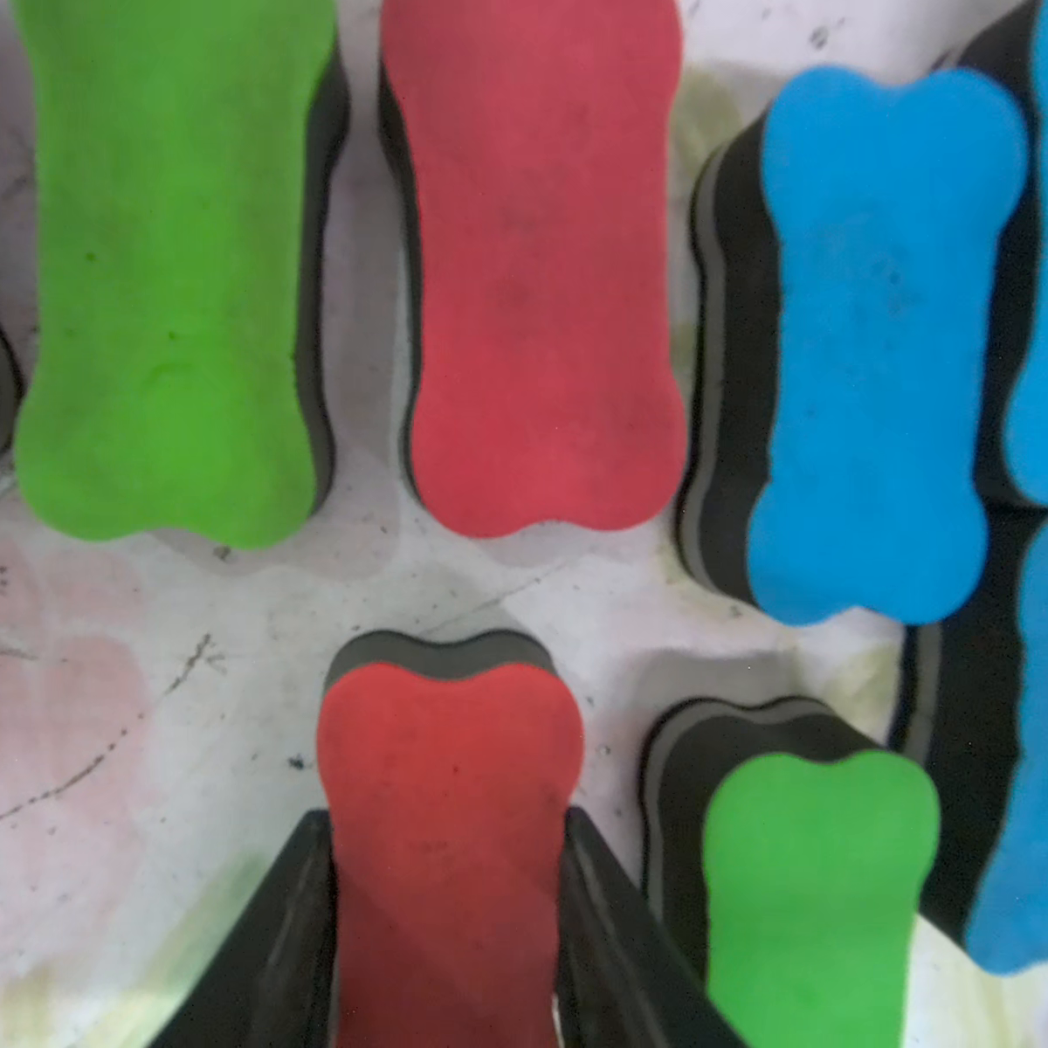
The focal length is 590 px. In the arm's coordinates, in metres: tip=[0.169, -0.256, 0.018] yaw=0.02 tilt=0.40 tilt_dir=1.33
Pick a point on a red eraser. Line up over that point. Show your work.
Red eraser: at (446, 773)
Where the gripper would land: (443, 843)
Offset right in the image ≈ -0.001 m
Offset up in the image ≈ 0.017 m
Image right, in the arm's axes = (cos(yaw), sin(yaw)) = (cos(0.02), sin(0.02)) = (1.000, 0.020)
Image up, in the arm's axes = (-sin(yaw), cos(yaw)) = (-0.020, 1.000)
Move = offset right * image right + offset up * image up = -0.001 * (1.000, 0.020) + 0.017 * (-0.020, 1.000) = (-0.001, 0.017) m
Target = tip + move = (0.169, -0.256) + (-0.001, 0.017) = (0.168, -0.239) m
Length of the move = sqrt((-0.001)^2 + 0.017^2) = 0.017 m
Already lined up (within 0.02 m)? 0.017 < 0.02, so yes
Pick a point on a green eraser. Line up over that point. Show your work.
Green eraser: at (815, 889)
Where the gripper would land: (443, 843)
Offset right in the image ≈ 0.057 m
Offset up in the image ≈ -0.005 m
Image right, in the arm's axes = (cos(yaw), sin(yaw)) = (cos(0.02), sin(0.02)) = (1.000, 0.020)
Image up, in the arm's axes = (-sin(yaw), cos(yaw)) = (-0.020, 1.000)
Move = offset right * image right + offset up * image up = 0.057 * (1.000, 0.020) + (-0.005) * (-0.020, 1.000) = (0.057, -0.004) m
Target = tip + move = (0.169, -0.256) + (0.057, -0.004) = (0.226, -0.260) m
Length of the move = sqrt(0.057^2 + (-0.004)^2) = 0.057 m
Already lined up (within 0.02 m)? 0.057 >= 0.02, so no
